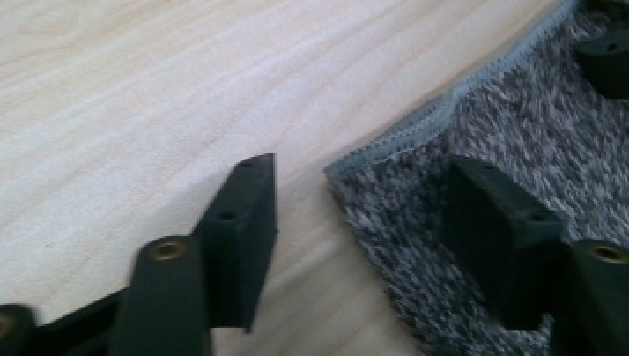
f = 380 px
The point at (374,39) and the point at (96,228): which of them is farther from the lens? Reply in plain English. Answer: In this photo, of the point at (374,39) and the point at (96,228), the more distant one is the point at (374,39).
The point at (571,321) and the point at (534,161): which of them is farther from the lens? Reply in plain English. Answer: In this photo, of the point at (571,321) and the point at (534,161), the more distant one is the point at (534,161).
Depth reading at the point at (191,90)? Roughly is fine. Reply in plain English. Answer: The picture puts the point at (191,90) at a depth of 5 in.
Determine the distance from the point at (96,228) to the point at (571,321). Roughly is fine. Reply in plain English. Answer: The point at (96,228) and the point at (571,321) are 4 in apart.
